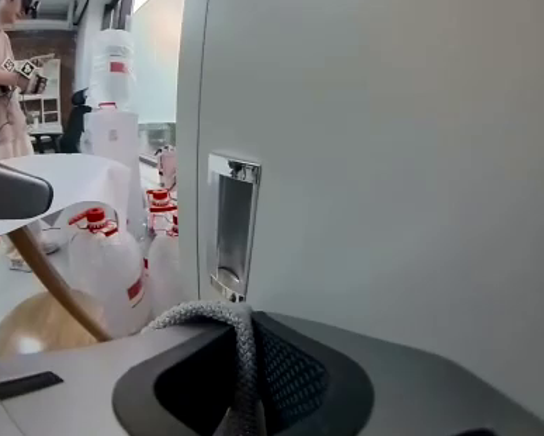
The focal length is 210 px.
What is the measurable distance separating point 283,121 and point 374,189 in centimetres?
5.0

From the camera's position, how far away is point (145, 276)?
0.696 metres

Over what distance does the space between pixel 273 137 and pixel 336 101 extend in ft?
0.111

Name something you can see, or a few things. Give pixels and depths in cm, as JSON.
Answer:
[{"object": "grey knitted cloth", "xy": [246, 374], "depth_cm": 8.7}]

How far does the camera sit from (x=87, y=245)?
1.671 ft

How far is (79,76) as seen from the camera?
1.906 meters

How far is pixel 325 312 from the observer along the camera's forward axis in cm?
10.7

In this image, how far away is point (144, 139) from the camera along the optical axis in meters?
1.848

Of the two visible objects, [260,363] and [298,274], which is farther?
[298,274]

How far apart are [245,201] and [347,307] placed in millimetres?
77

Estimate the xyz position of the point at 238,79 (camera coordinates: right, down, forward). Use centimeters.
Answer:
(-1.7, -7.3, 9.9)

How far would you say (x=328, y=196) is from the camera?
90 mm

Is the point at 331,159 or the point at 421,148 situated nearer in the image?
the point at 421,148

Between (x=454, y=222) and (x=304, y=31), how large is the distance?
3.75 inches

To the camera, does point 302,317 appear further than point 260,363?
Yes

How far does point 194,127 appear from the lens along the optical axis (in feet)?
0.422

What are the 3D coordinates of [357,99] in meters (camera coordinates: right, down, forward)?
(0.033, -0.044, 0.071)

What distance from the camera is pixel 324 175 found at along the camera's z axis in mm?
88
